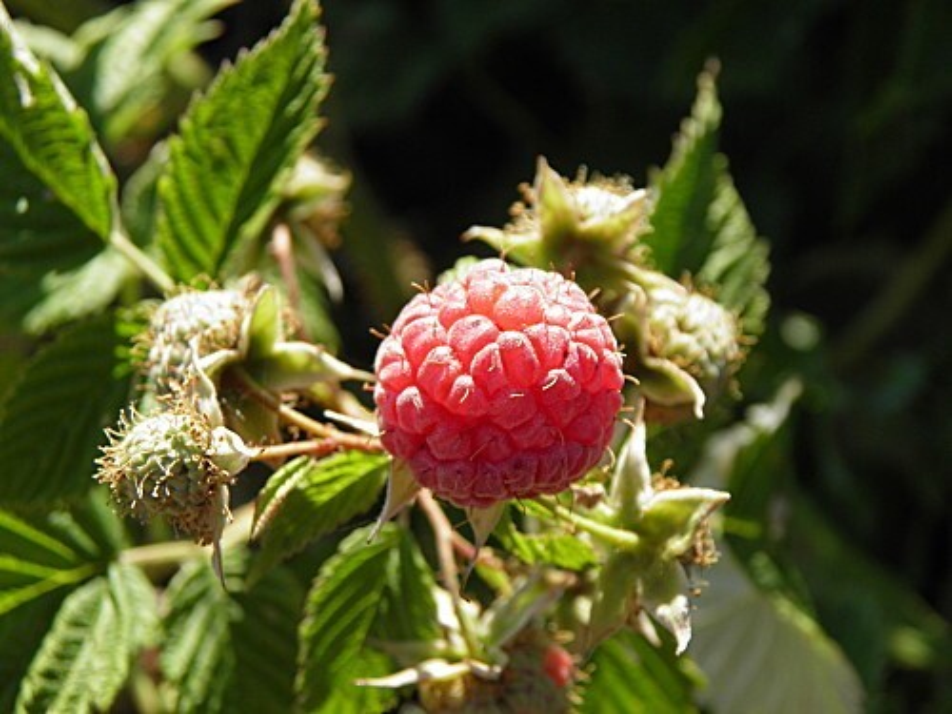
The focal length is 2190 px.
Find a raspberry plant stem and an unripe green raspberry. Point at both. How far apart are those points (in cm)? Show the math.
Raspberry plant stem: pixel (448, 566), depth ~ 18.1 cm
Unripe green raspberry: pixel (574, 227), depth ~ 18.1 cm
Offset across the image ~ 3.0 cm
Depth offset = 18.1 - 18.1 = 0.0 cm
Distance = sqrt(offset across the image**2 + depth offset**2) = sqrt(3.0**2 + 0.0**2) = 3.0 cm
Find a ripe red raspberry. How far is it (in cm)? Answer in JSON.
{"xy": [497, 385], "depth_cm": 15.7}
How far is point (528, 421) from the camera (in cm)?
15.7
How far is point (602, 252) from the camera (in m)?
0.182
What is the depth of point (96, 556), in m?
0.197
